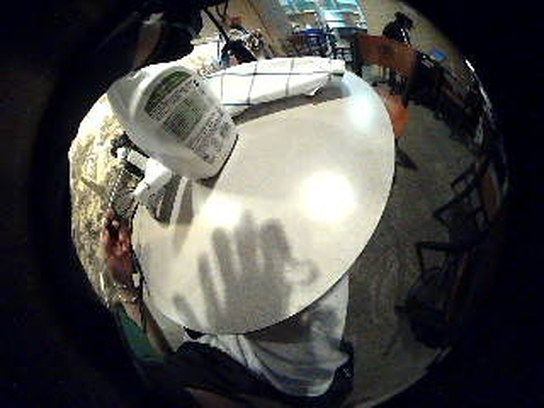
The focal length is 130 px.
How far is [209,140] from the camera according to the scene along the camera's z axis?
0.13m

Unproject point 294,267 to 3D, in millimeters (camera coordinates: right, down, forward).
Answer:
(13, 51, 84)

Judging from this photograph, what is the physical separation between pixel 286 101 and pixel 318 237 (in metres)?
0.20

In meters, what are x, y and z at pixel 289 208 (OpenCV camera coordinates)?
(0.011, 0.010, 0.104)

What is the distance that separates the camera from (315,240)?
8.7 cm

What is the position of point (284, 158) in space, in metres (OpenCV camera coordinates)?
(0.009, -0.038, 0.127)

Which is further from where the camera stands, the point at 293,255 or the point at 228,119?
the point at 228,119

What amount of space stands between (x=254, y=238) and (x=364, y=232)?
0.09m

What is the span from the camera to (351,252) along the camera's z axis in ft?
0.24

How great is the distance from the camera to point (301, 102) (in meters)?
0.16

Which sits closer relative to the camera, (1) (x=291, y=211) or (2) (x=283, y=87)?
(1) (x=291, y=211)

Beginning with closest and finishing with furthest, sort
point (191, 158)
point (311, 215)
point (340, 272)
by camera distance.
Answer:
point (340, 272) < point (311, 215) < point (191, 158)

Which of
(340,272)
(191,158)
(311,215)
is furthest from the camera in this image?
(191,158)

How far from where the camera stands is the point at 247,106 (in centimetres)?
17.6

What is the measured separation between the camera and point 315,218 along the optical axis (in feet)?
0.30

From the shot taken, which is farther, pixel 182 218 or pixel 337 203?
pixel 182 218

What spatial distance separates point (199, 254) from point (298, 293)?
109 millimetres

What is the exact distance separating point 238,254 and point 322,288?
0.237ft

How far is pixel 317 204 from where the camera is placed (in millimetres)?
97

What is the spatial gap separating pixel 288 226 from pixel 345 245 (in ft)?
0.15

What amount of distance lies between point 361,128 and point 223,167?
170 millimetres

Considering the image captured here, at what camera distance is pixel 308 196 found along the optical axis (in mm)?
102

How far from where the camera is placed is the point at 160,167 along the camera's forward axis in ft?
0.52
